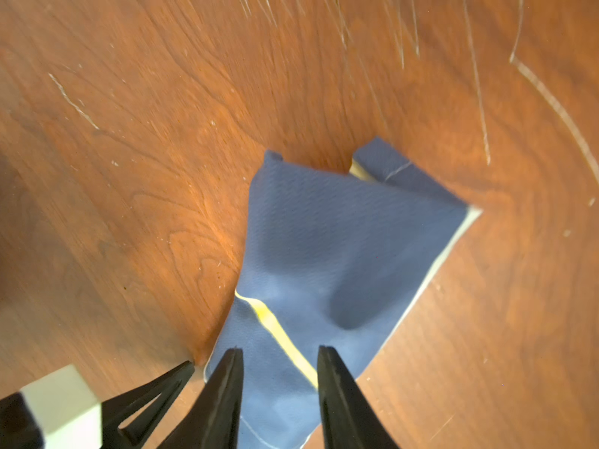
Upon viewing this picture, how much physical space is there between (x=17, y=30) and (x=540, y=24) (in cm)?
32.5

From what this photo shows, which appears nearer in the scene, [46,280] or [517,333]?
[517,333]

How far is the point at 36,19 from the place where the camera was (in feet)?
0.548

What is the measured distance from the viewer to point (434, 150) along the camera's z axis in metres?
0.140

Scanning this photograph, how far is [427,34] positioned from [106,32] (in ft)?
0.646

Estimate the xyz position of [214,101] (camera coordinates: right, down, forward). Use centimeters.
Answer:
(-5.4, -7.3, 15.6)

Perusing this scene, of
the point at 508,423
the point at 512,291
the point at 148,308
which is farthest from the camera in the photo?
the point at 148,308

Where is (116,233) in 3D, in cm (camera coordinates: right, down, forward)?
(-15.3, 0.7, 20.1)

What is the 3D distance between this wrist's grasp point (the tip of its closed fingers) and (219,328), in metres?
0.128

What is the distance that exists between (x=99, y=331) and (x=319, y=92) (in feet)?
0.931

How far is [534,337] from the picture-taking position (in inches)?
6.18

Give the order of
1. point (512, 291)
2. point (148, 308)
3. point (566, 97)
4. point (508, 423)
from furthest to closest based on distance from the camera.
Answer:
1. point (148, 308)
2. point (508, 423)
3. point (512, 291)
4. point (566, 97)

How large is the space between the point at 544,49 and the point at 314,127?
10.9cm

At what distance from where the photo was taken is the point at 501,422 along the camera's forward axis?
0.176m

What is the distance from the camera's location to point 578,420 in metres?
0.165

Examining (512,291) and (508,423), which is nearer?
(512,291)

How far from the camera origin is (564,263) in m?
0.143

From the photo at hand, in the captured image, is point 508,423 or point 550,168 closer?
point 550,168

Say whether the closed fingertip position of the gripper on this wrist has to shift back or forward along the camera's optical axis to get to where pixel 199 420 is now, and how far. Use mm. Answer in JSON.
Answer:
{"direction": "back", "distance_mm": 36}

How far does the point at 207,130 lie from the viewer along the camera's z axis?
162mm

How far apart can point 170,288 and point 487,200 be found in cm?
22.6

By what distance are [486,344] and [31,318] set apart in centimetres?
41.6

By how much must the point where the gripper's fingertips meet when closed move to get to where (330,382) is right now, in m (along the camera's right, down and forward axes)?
(0.015, -0.002, -0.012)

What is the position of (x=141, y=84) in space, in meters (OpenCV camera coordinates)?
(-0.107, -0.088, 0.163)

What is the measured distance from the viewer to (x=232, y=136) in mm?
160

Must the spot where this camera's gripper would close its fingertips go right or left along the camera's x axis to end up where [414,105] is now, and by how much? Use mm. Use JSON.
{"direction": "right", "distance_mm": 66}

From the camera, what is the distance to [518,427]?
17.5cm
